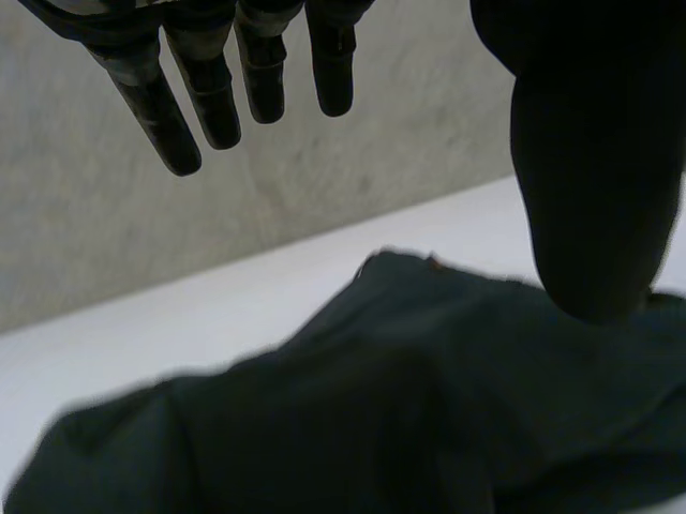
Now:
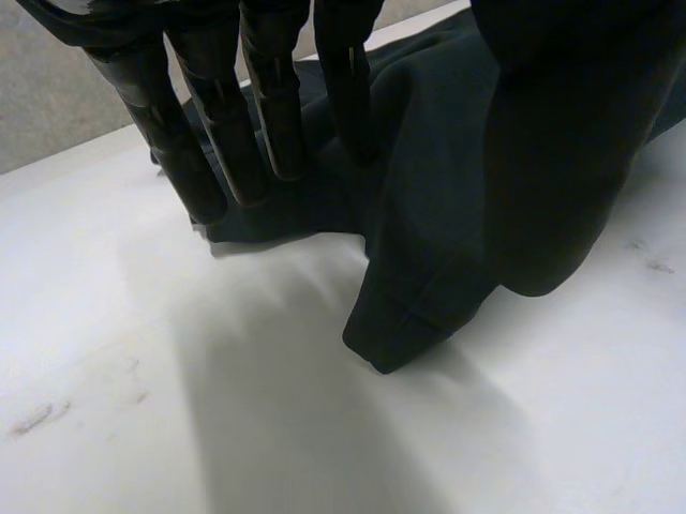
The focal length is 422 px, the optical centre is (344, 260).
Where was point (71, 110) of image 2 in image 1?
[94, 277]
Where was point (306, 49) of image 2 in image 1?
[317, 230]
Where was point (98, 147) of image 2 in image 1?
[108, 313]
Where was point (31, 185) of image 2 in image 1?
[36, 350]
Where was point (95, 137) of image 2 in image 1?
[111, 300]
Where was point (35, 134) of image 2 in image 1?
[58, 296]
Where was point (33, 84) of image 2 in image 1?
[67, 255]
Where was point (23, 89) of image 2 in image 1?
[57, 259]
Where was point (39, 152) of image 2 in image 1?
[57, 312]
